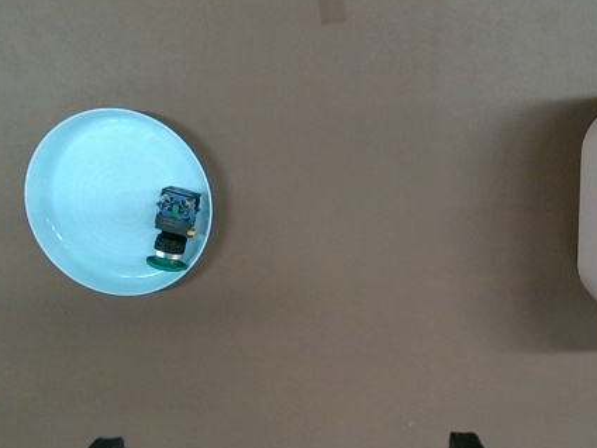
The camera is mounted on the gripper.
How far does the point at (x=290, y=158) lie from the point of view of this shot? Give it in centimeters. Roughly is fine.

53 centimeters.

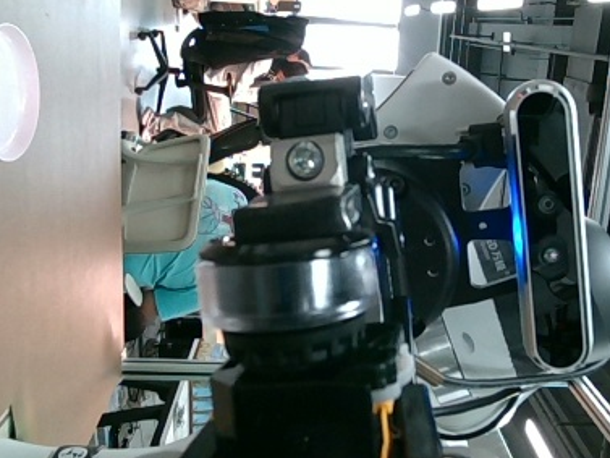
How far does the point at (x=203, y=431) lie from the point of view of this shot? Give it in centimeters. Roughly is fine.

14 centimeters.

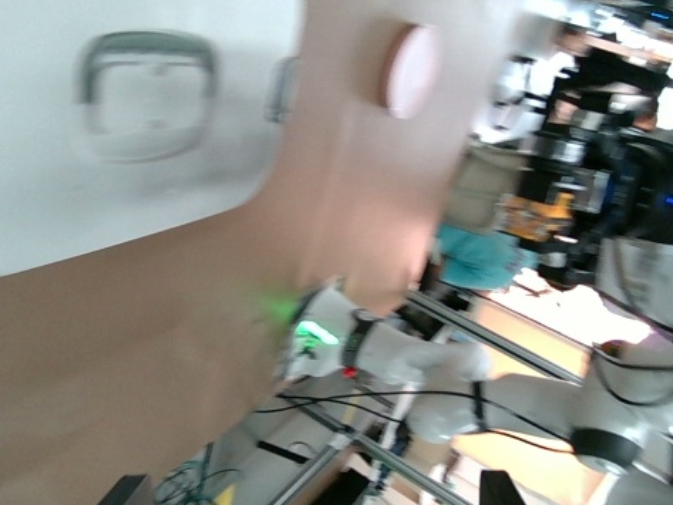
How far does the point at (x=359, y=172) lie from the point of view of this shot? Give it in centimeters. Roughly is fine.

112 centimeters.

